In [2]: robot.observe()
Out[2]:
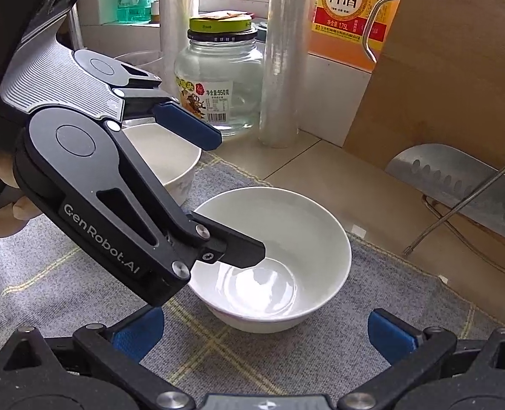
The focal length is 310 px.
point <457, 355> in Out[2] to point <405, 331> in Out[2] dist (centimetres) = 2.3
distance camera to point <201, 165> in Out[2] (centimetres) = 33.8
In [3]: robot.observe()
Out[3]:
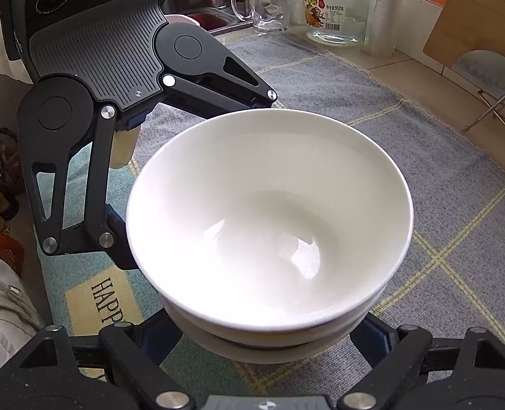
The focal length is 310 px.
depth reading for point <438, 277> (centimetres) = 19.1
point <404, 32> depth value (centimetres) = 41.0
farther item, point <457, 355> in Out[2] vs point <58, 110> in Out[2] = point <58, 110> in Out[2]
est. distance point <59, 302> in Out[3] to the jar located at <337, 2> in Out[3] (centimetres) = 49.1
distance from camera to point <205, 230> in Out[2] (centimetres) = 12.8
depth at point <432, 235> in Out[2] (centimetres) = 27.7
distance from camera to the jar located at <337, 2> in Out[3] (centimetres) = 38.4
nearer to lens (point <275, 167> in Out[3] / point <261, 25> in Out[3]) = point <275, 167> in Out[3]
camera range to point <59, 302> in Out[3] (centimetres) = 19.7
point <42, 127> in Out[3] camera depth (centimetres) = 12.1
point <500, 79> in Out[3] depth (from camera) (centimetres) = 23.9
